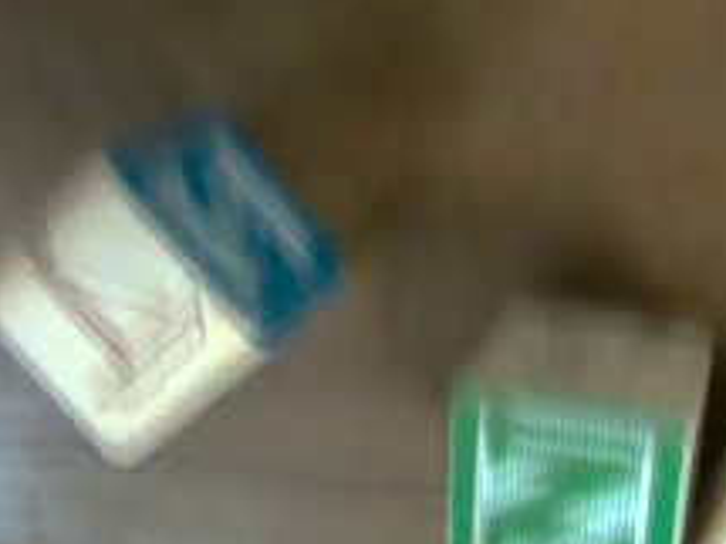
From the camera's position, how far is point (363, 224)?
0.551ft

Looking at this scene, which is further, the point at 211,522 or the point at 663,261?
the point at 211,522

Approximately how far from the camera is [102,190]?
141 millimetres

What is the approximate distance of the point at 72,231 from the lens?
0.470 feet

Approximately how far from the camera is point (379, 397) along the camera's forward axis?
177 millimetres

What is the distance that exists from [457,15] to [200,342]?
0.056m

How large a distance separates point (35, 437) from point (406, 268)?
0.259ft

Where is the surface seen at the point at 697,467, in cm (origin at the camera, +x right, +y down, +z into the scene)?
(5.0, 2.9, 15.8)

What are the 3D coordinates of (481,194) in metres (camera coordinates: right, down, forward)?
(0.018, -0.011, 0.159)

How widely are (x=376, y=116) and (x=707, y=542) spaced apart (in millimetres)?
76

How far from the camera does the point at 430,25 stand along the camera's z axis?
15.4 cm

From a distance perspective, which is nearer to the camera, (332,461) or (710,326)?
(710,326)

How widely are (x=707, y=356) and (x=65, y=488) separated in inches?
4.64

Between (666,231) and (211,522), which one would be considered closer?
(666,231)

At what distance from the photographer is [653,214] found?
0.492 feet

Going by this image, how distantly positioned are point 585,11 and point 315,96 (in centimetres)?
4.2

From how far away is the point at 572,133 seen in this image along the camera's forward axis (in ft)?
0.496

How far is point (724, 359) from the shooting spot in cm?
15.2

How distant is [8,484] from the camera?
0.211 meters

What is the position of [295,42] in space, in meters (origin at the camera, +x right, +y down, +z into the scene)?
(-0.009, -0.033, 0.163)

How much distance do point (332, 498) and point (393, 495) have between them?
0.011 m
